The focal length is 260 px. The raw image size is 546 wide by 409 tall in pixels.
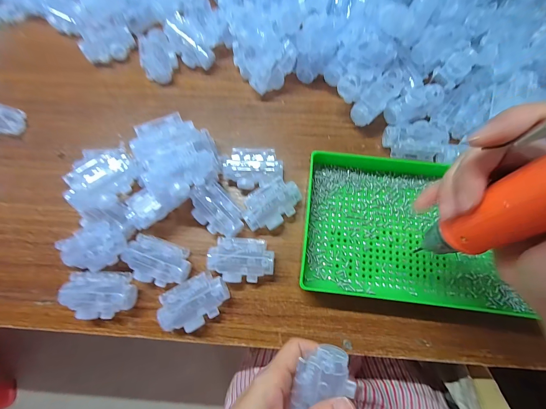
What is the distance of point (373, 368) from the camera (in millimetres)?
359

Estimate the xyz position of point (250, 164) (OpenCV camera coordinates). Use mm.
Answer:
(-26, -47, 300)

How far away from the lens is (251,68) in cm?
33.5

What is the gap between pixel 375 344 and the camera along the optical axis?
0.887 feet

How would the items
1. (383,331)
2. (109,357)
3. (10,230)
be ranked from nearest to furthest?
1. (383,331)
2. (10,230)
3. (109,357)

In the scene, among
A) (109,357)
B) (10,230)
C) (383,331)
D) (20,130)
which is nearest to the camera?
(383,331)

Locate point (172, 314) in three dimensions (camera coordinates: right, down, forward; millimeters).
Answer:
(-101, 110, 260)

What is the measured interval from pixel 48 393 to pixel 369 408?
1119 mm

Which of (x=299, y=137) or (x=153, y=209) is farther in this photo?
(x=299, y=137)

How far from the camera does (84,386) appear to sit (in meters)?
0.912

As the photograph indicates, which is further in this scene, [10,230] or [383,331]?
[10,230]

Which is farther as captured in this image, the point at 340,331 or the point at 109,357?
the point at 109,357

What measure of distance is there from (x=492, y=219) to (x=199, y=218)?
0.252m

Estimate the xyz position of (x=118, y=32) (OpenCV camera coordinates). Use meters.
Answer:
(-0.211, -0.235, 0.356)

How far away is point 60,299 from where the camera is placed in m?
0.266

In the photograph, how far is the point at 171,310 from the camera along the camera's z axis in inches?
10.26

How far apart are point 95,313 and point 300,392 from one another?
0.694ft

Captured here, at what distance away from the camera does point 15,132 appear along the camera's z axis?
1.112 ft

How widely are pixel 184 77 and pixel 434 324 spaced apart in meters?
0.434

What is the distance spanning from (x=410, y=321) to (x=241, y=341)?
0.587 ft

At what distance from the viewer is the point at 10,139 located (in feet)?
1.110

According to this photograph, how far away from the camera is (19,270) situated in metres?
0.296

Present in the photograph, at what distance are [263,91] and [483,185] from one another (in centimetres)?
27.4
